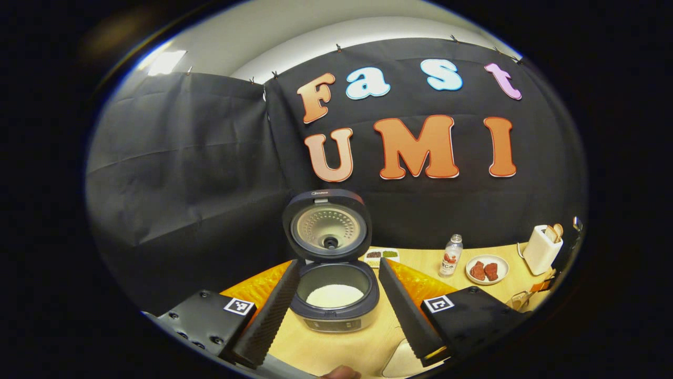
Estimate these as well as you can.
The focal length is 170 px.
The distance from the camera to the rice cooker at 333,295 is 42.8 centimeters.
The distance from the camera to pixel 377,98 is 69.2 centimeters.
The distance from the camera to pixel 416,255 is 64.7 centimeters.
